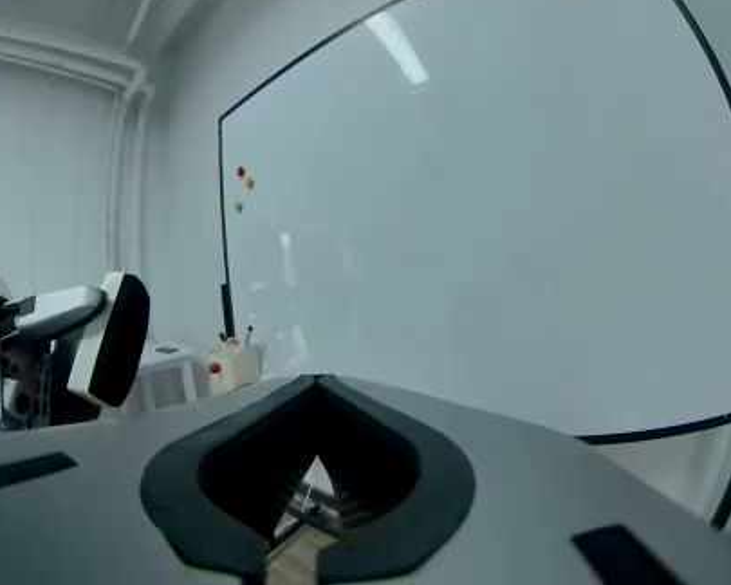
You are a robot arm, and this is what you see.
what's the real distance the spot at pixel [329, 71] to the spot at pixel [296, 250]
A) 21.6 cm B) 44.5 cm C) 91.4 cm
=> B
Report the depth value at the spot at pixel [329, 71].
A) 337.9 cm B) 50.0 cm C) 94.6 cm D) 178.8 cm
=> B
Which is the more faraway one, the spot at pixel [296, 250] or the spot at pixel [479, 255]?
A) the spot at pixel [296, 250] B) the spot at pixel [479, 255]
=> A
